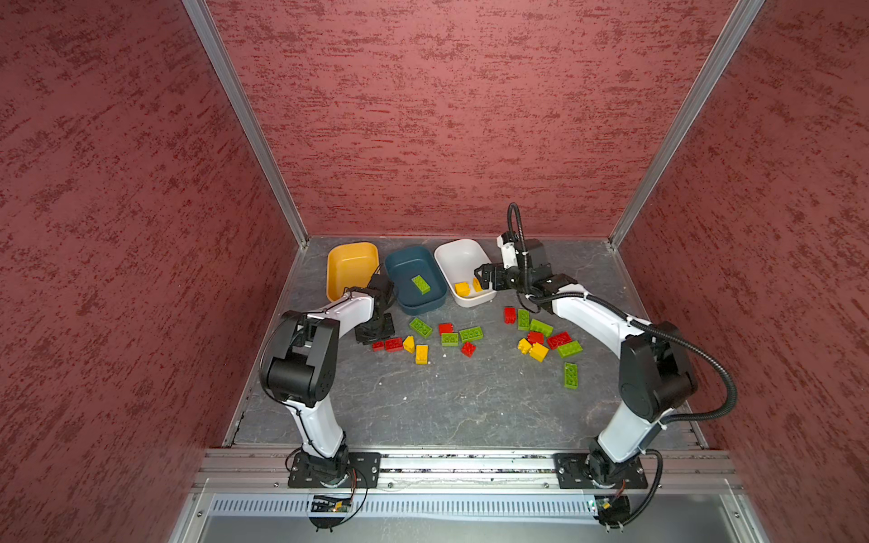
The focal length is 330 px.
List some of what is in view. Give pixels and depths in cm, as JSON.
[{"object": "green brick near left base", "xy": [424, 288], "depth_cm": 107.4}, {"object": "yellow brick", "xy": [462, 289], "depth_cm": 105.3}, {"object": "green brick", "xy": [475, 333], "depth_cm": 96.5}, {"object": "yellow upright brick", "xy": [422, 351], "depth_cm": 93.9}, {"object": "green tilted brick", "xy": [417, 324], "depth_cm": 98.8}, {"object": "green brick right upright", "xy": [523, 315], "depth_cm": 101.2}]
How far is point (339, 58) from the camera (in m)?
0.797
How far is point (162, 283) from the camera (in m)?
0.652
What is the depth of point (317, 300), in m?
1.062
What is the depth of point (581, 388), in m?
0.886
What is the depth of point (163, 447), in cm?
65.7
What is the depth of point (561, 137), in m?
0.959
